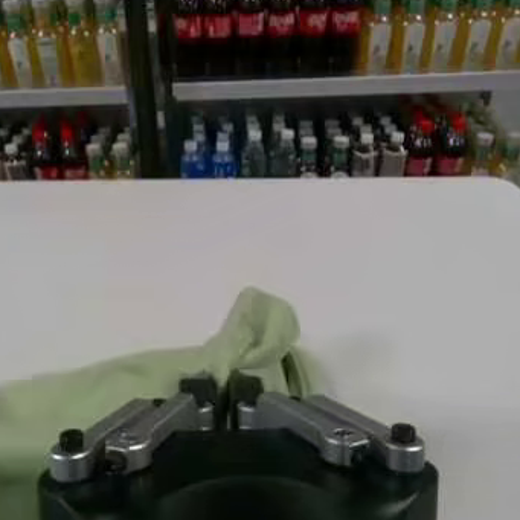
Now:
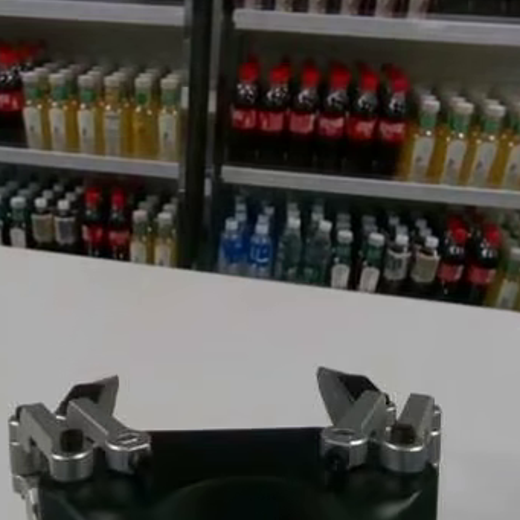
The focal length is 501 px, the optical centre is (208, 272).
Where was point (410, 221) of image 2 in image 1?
[374, 119]
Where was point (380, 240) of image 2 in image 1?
[345, 142]
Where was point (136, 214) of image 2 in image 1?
[89, 148]
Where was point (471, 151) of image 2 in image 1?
[430, 34]
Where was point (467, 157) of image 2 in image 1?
[426, 41]
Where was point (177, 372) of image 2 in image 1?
[138, 277]
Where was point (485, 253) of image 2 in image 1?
[452, 142]
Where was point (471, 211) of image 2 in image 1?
[435, 101]
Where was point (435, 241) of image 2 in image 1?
[401, 136]
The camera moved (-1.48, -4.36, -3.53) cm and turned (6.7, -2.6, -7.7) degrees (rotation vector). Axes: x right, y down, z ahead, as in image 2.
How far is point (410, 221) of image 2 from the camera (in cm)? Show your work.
Match in image 1: (374, 119)
Lens distortion: small
Without the rotation = (374, 119) rotated by (-6.7, 2.6, 7.7) degrees = (410, 204)
Shift in y = 204 - 221 = -17 px
Pixels from centre = 204 - 272 = -68 px
Depth = (focal length · move down - pixels from centre · move ahead) / shift = (501 · (-4.36) - (-68) · (-3.53)) / (-17) = (-2184.36 - 240.04) / (-17) = -2424.4 / (-17) = 142.6 cm
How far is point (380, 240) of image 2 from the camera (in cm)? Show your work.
Match in image 1: (345, 142)
Lens distortion: small
Without the rotation = (345, 142) rotated by (-6.7, 2.6, 7.7) degrees = (379, 222)
Shift in y = 222 - 240 = -18 px
Pixels from centre = 222 - 272 = -50 px
Depth = (focal length · move down - pixels from centre · move ahead) / shift = (501 · (-4.36) - (-50) · (-3.53)) / (-18) = (-2184.36 - 176.5) / (-18) = -2360.86 / (-18) = 131.2 cm
